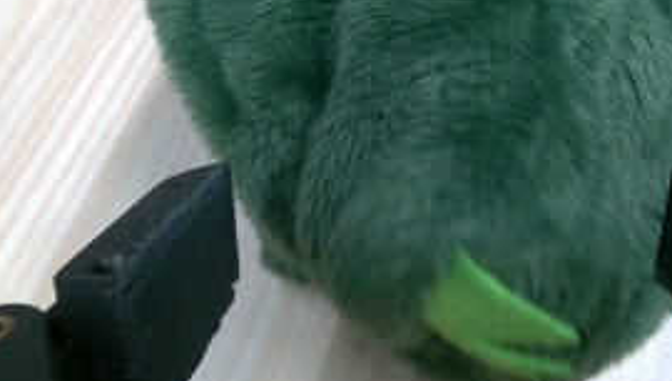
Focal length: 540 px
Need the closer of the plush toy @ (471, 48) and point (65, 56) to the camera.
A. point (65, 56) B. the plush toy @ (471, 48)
B.
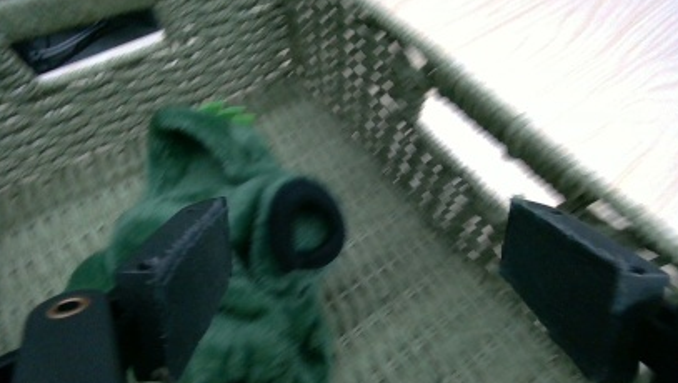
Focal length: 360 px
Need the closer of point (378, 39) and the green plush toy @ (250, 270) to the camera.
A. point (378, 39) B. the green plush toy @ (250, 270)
B.
